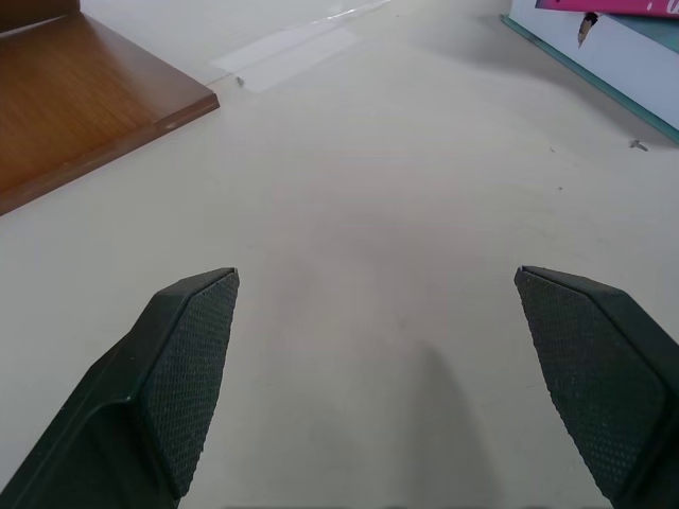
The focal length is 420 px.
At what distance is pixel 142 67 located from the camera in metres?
0.238

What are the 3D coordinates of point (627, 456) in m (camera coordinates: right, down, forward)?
(0.044, 0.031, 0.063)

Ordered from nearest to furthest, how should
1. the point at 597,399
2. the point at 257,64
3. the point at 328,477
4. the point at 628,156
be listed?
the point at 597,399 < the point at 328,477 < the point at 628,156 < the point at 257,64

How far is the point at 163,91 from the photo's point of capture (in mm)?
220

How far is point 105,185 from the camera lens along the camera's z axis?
185 millimetres

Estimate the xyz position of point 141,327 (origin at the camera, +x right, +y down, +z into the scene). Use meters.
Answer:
(-0.032, 0.012, 0.068)

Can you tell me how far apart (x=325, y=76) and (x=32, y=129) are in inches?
6.00

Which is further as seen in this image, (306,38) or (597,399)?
(306,38)

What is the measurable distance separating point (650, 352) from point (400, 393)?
68 mm

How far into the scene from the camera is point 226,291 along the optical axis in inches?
3.67

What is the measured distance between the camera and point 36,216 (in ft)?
0.569

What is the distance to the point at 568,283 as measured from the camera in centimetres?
8.2

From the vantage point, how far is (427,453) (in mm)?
107

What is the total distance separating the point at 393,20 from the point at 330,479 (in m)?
0.279

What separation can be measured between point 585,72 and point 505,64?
43 millimetres

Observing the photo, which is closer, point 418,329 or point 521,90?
point 418,329

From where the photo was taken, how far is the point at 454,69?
233 millimetres

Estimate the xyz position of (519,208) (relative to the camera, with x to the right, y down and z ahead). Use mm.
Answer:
(71, -19, 164)

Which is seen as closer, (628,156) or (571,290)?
(571,290)

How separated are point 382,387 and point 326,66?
0.196m

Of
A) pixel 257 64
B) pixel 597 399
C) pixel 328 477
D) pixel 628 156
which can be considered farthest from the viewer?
pixel 257 64

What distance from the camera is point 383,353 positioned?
12.6 centimetres

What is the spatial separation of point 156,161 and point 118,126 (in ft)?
0.093
